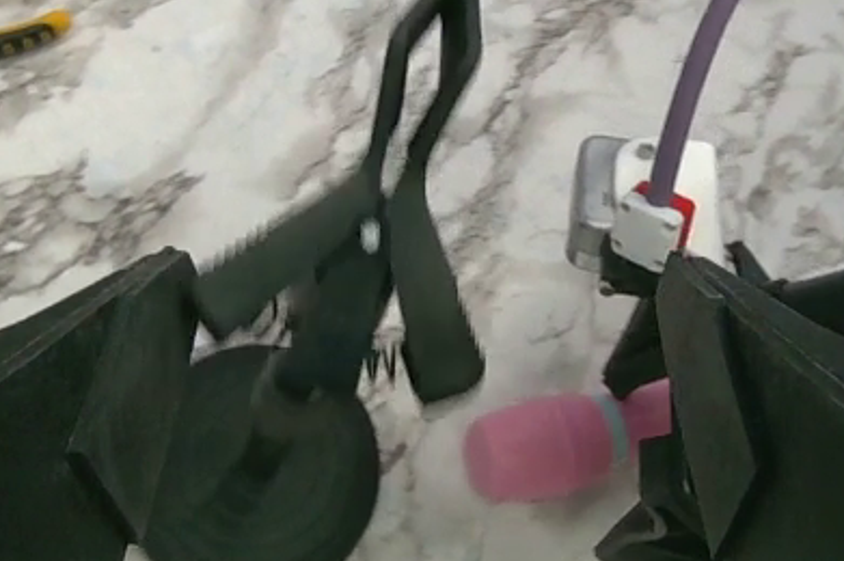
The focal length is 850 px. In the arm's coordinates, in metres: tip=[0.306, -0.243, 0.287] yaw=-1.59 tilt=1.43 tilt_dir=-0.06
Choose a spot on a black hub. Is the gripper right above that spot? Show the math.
Black hub: at (238, 538)
Spot straight below the gripper: (290, 517)
Gap right in the picture ≈ -0.021 m
Gap up in the picture ≈ -0.008 m
Picture right, in the arm's axes = (cos(yaw), sin(yaw)) = (cos(-1.59), sin(-1.59)) = (-0.019, -1.000)
Picture up, in the arm's axes = (-sin(yaw), cos(yaw)) = (1.000, -0.019)
Move = gap right × picture right + gap up × picture up = -0.021 × (-0.019, -1.000) + (-0.008) × (1.000, -0.019) = (-0.008, 0.021) m
New position = tip + move = (0.306, -0.243) + (-0.008, 0.021) = (0.298, -0.222) m
Length of the move = √((-0.008)² + 0.021²) = 0.022 m
Lined up (within 0.02 m)? 0.022 ≥ 0.02, so no
